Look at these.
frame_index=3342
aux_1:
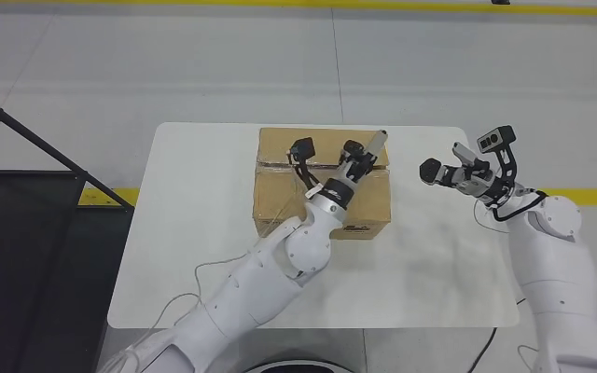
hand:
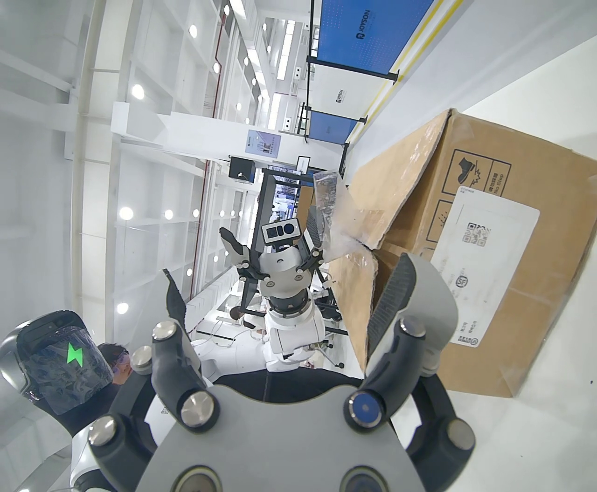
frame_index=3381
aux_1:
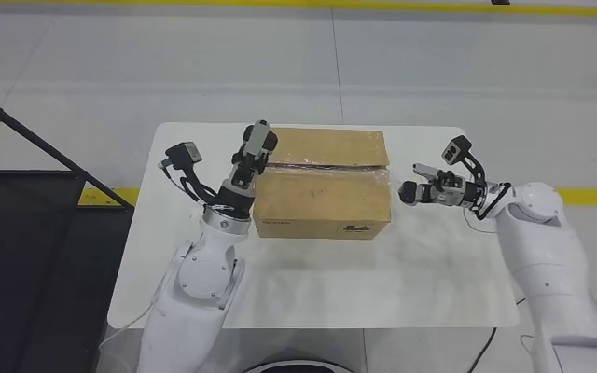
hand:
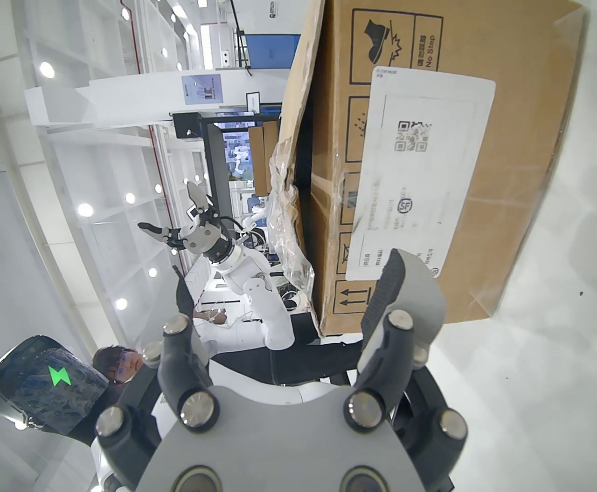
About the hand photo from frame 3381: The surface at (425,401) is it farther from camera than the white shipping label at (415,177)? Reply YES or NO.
NO
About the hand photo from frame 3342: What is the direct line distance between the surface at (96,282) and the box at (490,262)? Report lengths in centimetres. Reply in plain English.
The distance separating the surface at (96,282) and the box at (490,262) is roughly 519.1 cm.
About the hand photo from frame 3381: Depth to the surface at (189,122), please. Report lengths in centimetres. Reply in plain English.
The surface at (189,122) has a depth from the camera of 350.6 cm.
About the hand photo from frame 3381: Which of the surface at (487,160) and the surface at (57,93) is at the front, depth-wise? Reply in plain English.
Measured from the camera, the closer of the surface at (487,160) and the surface at (57,93) is the surface at (487,160).
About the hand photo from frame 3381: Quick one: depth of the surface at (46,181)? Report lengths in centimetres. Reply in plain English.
The camera sees the surface at (46,181) at a depth of 320.7 cm.
